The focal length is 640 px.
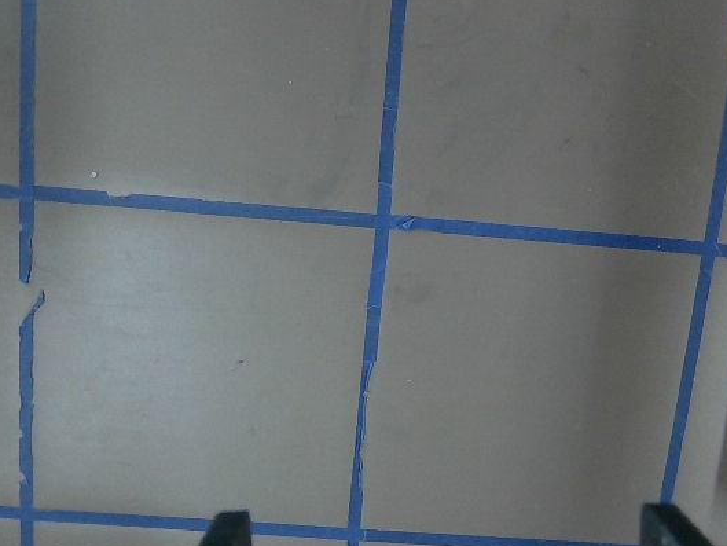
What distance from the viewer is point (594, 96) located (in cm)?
43.1

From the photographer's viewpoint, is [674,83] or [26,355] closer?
[674,83]

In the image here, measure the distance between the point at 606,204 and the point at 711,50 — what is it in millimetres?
125

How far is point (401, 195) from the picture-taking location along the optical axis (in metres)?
0.444

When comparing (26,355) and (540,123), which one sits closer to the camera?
(540,123)

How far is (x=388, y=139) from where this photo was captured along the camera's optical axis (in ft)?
1.437

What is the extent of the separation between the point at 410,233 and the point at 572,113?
0.139 m

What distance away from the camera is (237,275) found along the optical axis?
0.454 m

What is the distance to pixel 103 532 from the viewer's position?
1.592 ft

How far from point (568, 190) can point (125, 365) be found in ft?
1.112

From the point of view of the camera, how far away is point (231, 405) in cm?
46.9

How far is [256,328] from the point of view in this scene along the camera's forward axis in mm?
460

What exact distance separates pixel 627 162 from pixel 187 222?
0.310 metres

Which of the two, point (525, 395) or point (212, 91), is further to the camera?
point (525, 395)

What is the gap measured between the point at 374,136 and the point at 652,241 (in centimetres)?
21.1

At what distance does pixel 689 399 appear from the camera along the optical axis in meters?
0.461

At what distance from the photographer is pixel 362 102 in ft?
1.427

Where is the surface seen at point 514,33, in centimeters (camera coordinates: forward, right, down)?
(42.6, 10.2, -16.1)

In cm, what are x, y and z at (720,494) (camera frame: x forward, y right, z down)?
(47.2, 27.6, 17.1)

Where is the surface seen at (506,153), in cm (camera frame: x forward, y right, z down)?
(43.8, 9.9, -8.3)

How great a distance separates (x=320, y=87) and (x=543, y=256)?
194 mm
